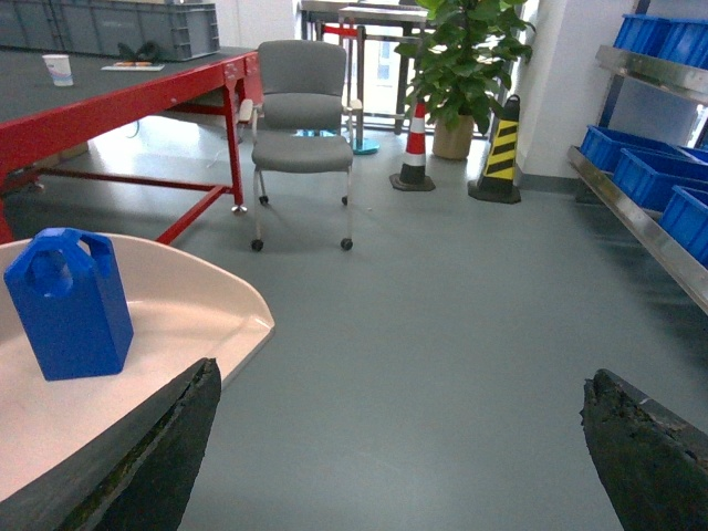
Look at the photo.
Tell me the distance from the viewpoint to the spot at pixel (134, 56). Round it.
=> 1.85 metres.
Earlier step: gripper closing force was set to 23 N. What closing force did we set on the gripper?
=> 23 N
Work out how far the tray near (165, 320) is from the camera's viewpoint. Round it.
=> 0.31 metres.
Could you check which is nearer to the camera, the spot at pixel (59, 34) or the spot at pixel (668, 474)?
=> The spot at pixel (668, 474).
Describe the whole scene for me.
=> An indoor workspace with a smooth grey floor, a red-framed table on the left and metal shelving with blue bins on the right. A grey chair on casters, two striped cones and a leafy potted plant stand toward the back. In the left foreground a blue box-like object sits on a pale curved surface, with dark gripper fingers at the lower edges.
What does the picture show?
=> A gripper's view of a workshop-like room with a blue box-like object on a pale surface, a grey chair, a red-framed table and shelves of blue bins.
